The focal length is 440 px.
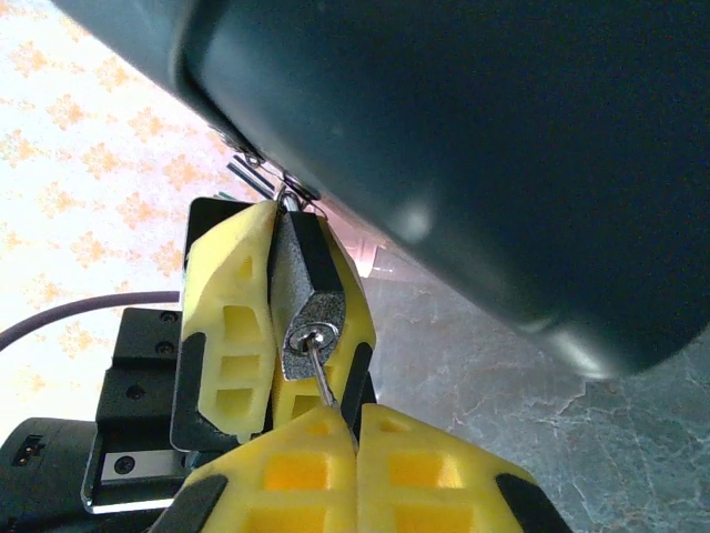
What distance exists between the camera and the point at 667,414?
111mm

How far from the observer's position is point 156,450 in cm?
14.5

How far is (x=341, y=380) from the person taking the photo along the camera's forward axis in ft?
0.410

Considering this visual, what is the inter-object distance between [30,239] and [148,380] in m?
0.674

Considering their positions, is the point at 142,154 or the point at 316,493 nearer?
the point at 316,493

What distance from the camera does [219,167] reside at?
0.717 m

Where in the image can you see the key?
[323, 378]

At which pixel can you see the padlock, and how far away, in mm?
(314,305), 93 mm

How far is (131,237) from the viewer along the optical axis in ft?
2.259

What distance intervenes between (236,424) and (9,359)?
73.9cm

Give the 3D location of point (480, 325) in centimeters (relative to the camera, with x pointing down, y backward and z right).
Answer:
(3.2, -21.8, 6.1)

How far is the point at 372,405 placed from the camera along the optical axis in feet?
0.290

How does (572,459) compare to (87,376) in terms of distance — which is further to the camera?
(87,376)

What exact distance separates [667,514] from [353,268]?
102 millimetres

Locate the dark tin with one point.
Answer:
[499,144]

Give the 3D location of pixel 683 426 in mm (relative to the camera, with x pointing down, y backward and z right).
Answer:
(41, -107, 81)

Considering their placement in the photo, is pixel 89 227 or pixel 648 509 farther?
pixel 89 227

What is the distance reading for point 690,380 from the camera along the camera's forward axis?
10.6 cm

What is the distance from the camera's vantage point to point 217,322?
0.356 ft

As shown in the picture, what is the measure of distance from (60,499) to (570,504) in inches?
7.68
